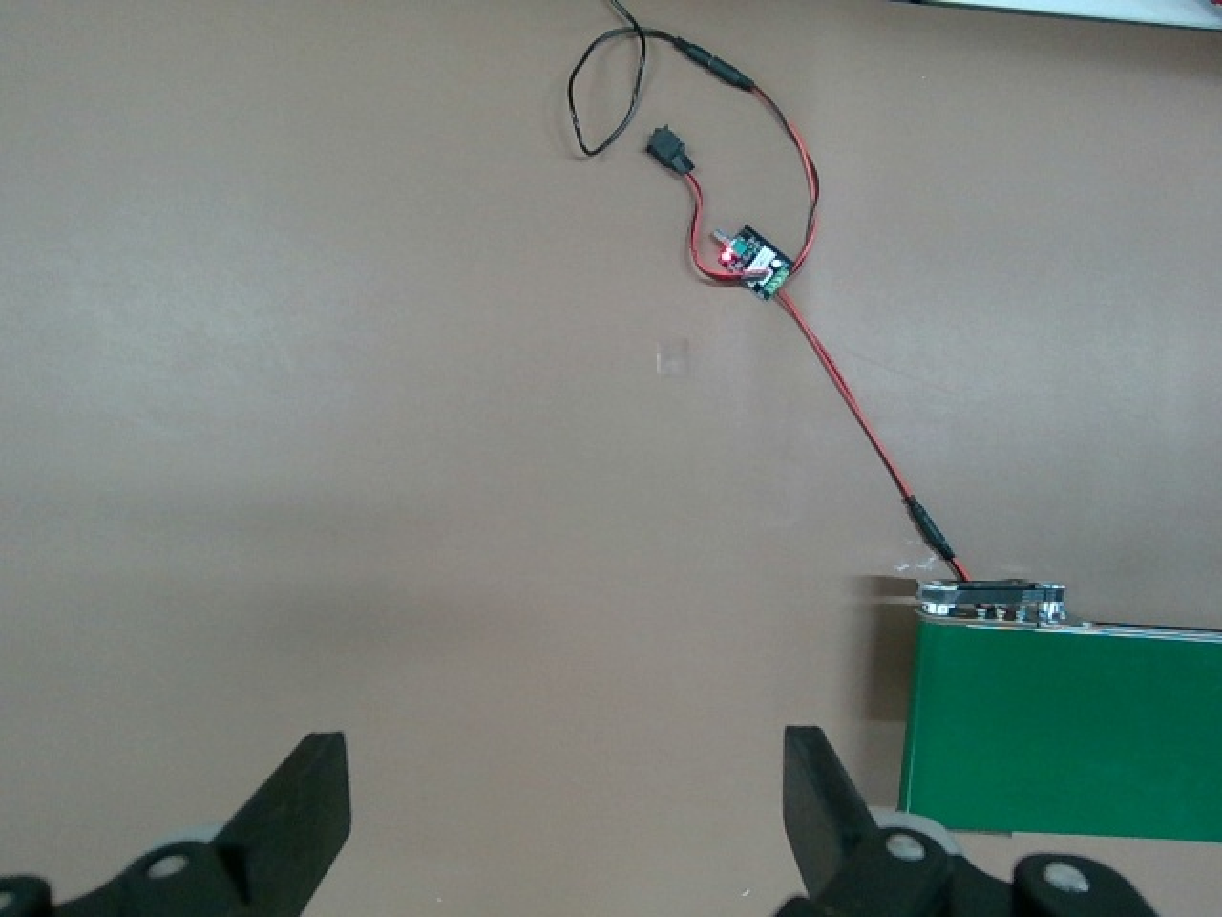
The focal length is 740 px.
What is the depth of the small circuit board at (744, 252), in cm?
56.9
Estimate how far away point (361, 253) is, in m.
0.561
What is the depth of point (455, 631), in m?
0.582
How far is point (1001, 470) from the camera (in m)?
0.586
